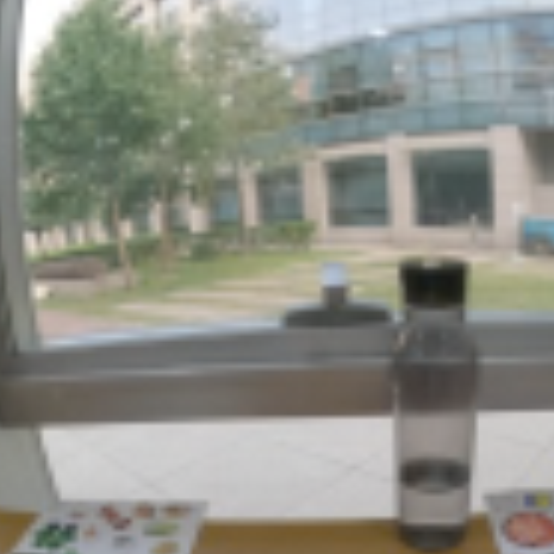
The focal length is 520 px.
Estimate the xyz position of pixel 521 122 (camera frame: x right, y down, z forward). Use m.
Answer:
(0.255, -0.183, 0.509)

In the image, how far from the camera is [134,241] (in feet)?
1.994

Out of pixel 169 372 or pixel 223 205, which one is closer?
pixel 169 372

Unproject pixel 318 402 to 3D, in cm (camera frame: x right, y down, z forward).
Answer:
(4.3, 12.9, 53.3)

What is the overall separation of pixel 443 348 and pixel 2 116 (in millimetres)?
590

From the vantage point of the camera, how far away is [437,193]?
53.8 cm

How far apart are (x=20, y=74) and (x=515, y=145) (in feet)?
2.009

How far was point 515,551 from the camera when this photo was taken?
37.6 cm

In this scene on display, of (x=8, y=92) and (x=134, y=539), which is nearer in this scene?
(x=134, y=539)

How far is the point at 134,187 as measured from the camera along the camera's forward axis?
1.965 feet

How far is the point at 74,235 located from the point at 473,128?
479 millimetres

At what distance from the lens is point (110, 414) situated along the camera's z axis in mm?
569

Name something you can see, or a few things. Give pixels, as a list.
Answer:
- tall clear bottle (431,396)

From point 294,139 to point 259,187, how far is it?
0.214ft

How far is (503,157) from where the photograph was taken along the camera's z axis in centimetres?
51.9

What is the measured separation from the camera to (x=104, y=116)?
59.2 centimetres

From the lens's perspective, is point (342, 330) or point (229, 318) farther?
point (229, 318)

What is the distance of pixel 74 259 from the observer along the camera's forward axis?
2.052 feet
